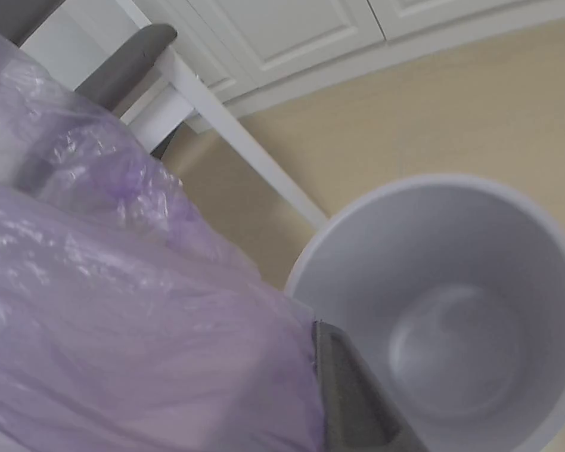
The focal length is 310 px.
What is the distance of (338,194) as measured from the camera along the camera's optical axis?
0.61 m

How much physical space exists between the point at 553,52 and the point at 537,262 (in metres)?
0.56

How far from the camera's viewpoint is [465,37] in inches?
22.26

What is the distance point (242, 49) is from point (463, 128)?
595mm

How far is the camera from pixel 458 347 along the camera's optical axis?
0.36 meters

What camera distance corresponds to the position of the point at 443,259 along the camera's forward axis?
0.32m

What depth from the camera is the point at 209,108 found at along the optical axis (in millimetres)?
324

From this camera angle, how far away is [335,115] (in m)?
0.73

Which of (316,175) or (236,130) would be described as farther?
(316,175)

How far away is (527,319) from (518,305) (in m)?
0.02

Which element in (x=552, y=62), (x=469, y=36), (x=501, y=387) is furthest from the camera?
(x=469, y=36)

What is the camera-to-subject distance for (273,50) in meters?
0.73

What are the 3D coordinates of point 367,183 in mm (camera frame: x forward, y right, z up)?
(577, 164, 79)

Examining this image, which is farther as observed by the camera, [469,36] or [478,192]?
[469,36]

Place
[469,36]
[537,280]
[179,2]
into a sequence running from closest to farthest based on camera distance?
[537,280] → [469,36] → [179,2]

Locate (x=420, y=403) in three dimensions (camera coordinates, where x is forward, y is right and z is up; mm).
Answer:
(351, 167, -230)

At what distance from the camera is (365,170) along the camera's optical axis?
59.5 cm

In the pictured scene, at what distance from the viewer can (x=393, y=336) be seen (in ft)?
1.31

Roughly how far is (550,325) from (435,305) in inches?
7.78

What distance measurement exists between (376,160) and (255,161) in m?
0.30

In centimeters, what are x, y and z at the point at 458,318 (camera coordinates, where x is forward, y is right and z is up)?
(36.7, 22.5, -12.7)

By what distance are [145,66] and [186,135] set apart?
1.01m

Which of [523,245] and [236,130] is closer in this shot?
[523,245]
